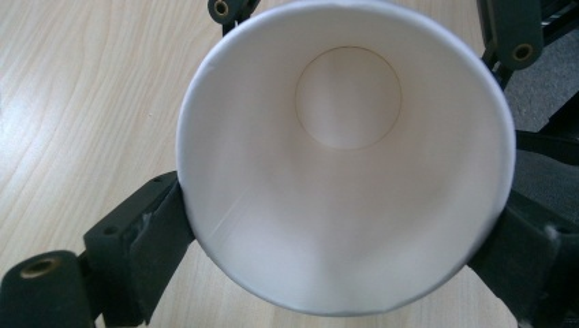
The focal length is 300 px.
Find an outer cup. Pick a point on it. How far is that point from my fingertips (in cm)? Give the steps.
Where the fingertips would meet: at (314, 183), depth ≈ 11.4 cm
Outer cup: at (346, 135), depth ≈ 11.9 cm
Ahead = object depth − fingertip depth = 11.9 − 11.4 = 0.5 cm
Right of the fingertips ≈ 1.3 cm
Down from the fingertips ≈ -1.9 cm
Distance = √(ahead² + right² + down²) = √(0.5² + 1.3² + (-1.9)²) = 2.4 cm
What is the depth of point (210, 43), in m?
0.273
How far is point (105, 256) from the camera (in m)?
0.061
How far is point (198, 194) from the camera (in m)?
0.082
